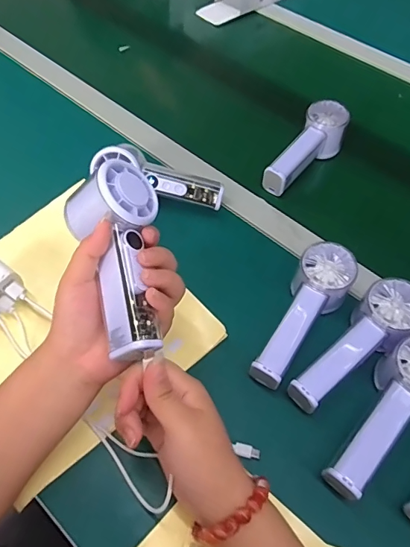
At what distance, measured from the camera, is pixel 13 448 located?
11.90 inches

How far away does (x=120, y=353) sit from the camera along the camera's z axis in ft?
0.98

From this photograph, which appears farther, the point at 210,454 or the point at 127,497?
the point at 127,497

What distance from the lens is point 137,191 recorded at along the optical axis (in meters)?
0.34

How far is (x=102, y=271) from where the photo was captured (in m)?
0.33

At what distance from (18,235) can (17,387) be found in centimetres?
22.2

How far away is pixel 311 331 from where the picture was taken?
0.43 meters

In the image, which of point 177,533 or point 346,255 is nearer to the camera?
point 177,533

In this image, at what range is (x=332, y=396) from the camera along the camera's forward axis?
401 mm

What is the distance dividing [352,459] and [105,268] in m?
0.25

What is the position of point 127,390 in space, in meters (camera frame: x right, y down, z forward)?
(-0.054, 0.081, 0.293)

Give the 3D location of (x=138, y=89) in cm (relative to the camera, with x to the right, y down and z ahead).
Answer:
(-25.1, -69.2, 158.7)

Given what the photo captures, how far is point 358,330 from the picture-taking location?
394 mm

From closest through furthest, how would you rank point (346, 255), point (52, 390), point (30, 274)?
point (52, 390)
point (346, 255)
point (30, 274)

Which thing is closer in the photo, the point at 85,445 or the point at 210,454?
the point at 210,454

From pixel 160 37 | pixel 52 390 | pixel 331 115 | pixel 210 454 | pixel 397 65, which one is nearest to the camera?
pixel 210 454

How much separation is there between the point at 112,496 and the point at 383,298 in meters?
0.30

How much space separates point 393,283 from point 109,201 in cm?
27.5

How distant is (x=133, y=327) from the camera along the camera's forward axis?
299mm

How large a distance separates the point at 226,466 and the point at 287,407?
14.0cm

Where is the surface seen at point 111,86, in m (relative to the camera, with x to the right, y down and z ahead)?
(-0.346, -0.694, 1.559)

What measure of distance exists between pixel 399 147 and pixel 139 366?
57.9 cm

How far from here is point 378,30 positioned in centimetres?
98.4
